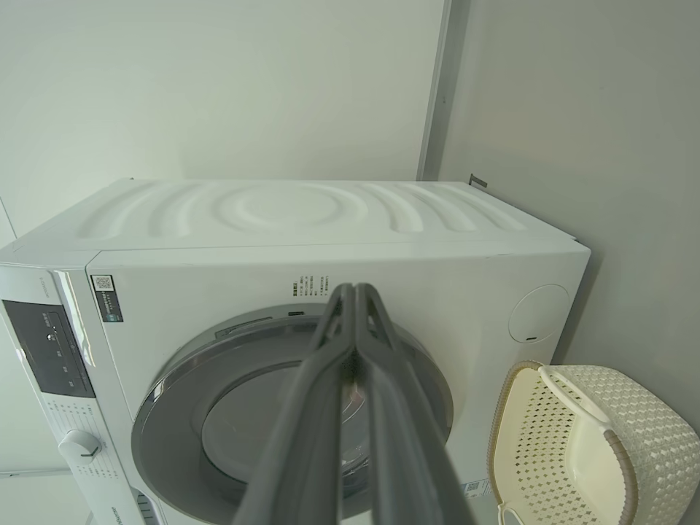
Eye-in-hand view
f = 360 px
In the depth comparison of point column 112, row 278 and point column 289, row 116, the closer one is point column 112, row 278.
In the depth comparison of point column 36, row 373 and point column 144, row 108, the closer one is point column 36, row 373.
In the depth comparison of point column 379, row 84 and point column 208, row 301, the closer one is point column 208, row 301.
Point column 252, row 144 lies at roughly 845 mm from the camera.
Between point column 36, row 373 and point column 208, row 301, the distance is 263 mm.
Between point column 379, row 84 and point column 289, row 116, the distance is 224 mm.
